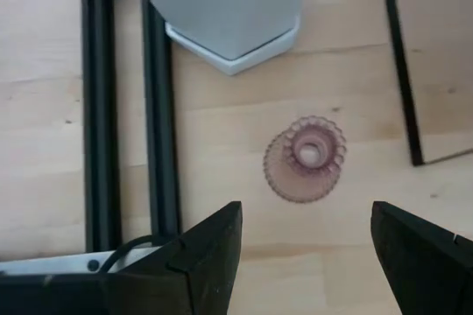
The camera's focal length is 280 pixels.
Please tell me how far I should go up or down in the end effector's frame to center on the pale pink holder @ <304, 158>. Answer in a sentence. The TCP, moving up or down in the end effector's frame to center on the pale pink holder @ <304, 158>, needs to go 3.1 centimeters down.
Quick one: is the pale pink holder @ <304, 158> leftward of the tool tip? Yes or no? No.
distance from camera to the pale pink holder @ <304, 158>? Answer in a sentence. In camera coordinates, the pale pink holder @ <304, 158> has a depth of 25.7 centimeters.
